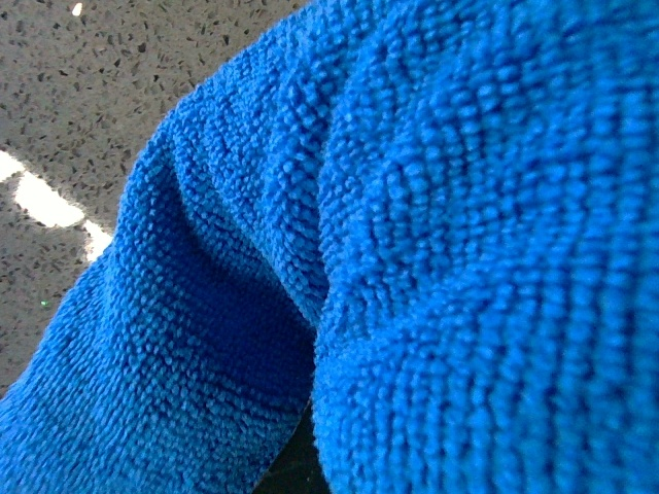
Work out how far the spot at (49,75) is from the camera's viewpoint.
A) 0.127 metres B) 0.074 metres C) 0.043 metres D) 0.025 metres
A) 0.127 metres
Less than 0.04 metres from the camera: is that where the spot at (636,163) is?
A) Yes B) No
B) No
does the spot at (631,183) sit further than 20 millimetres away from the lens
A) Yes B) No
A) Yes
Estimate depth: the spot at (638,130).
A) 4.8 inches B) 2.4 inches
B) 2.4 inches
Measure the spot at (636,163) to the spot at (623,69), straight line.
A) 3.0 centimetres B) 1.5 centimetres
B) 1.5 centimetres
